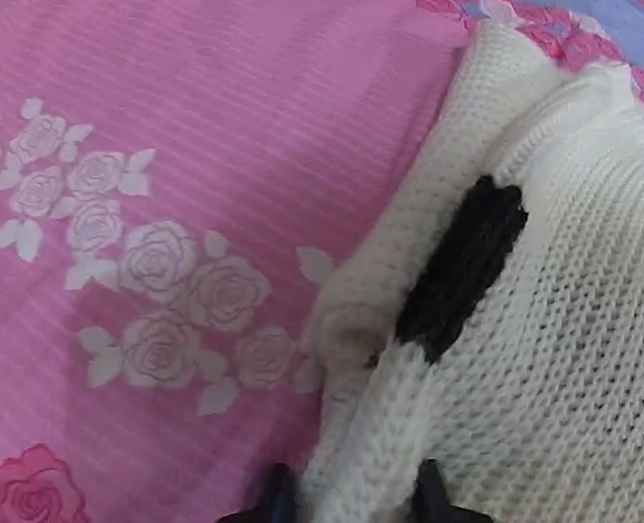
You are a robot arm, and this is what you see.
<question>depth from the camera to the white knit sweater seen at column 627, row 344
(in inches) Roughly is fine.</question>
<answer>5 in</answer>
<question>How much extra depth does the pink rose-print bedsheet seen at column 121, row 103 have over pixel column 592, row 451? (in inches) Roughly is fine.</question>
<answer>3 in</answer>
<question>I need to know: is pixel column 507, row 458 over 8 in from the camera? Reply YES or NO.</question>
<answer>NO</answer>
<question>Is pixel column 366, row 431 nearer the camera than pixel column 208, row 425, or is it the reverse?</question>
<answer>Pixel column 366, row 431</answer>
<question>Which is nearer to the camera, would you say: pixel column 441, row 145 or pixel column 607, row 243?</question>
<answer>Pixel column 607, row 243</answer>
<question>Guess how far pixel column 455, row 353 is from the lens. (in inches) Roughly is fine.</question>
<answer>5 in</answer>
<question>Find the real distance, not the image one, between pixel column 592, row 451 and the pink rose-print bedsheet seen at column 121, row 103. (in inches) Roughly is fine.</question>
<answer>8 in</answer>
